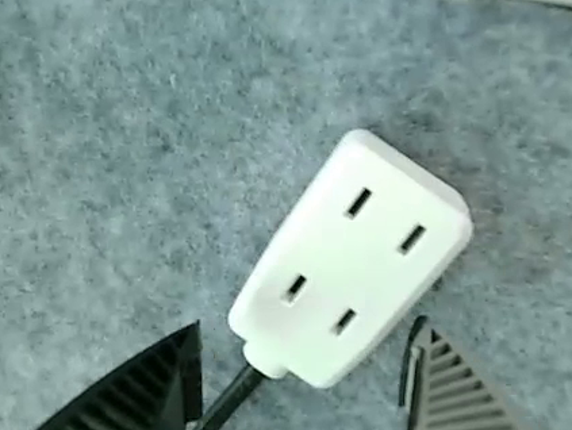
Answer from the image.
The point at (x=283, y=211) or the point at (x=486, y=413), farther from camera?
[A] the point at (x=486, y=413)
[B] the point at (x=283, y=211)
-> B
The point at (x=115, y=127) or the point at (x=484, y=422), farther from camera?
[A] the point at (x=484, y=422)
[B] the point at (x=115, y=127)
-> B
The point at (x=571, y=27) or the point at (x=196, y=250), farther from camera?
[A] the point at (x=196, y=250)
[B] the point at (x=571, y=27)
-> A
